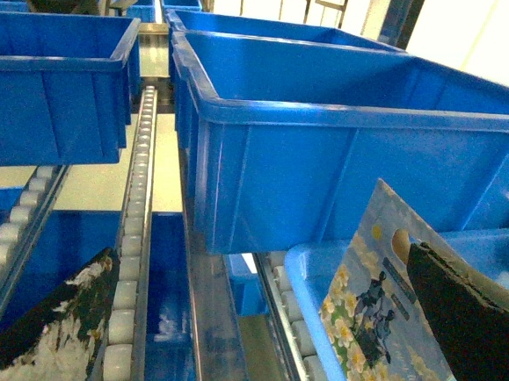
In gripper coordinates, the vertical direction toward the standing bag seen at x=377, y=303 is down.
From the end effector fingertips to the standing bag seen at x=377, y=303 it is 19.6 centimetres.
